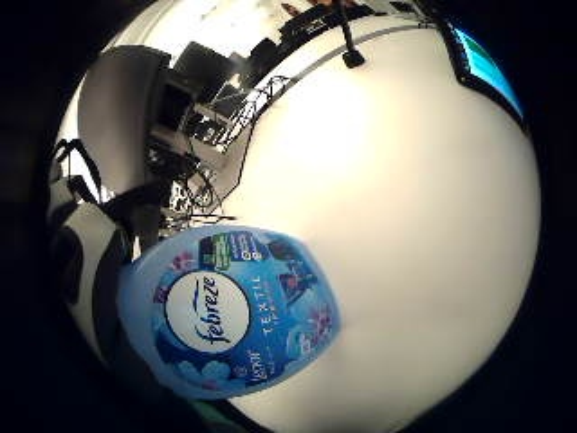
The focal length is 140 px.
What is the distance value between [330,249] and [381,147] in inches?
4.00

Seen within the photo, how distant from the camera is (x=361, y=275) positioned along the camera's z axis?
85 millimetres

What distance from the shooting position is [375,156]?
0.103 metres

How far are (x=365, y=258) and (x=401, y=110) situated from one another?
141 mm

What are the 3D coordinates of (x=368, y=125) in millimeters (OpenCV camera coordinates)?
(79, -86, 115)

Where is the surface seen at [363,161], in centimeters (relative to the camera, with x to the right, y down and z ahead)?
(6.4, -4.3, 11.1)

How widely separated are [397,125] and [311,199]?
0.115 meters

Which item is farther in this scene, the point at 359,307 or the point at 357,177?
the point at 357,177

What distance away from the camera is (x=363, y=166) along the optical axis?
0.110m

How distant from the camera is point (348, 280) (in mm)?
91

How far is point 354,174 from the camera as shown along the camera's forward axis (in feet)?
0.378

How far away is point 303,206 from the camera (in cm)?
15.0

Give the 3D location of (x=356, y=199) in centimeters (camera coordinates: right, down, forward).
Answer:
(5.3, -0.8, 10.8)

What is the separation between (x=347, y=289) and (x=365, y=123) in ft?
0.522

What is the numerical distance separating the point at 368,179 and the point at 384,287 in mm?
84

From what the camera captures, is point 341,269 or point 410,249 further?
point 341,269

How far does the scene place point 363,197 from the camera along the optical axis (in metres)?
0.103

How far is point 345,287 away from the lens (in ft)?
0.297

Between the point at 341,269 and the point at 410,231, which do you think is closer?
the point at 410,231

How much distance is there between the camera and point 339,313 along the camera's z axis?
8.5 centimetres

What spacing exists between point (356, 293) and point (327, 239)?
0.168 feet
